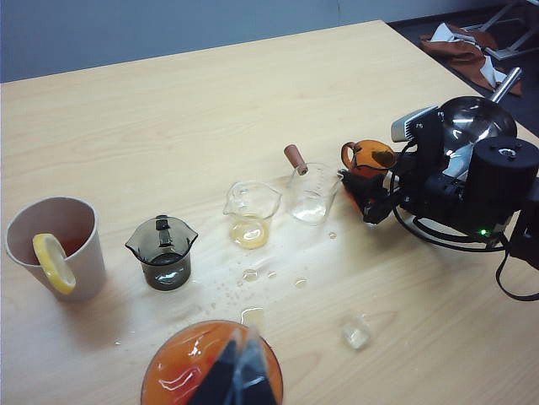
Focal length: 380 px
With respect to the gripper tips, the lateral displacement of the lemon slice at (47, 248) is 170 mm to the left.
Depth-wise, along the approach, the lemon slice at (47, 248) lies in front of the fingers by 177 mm.
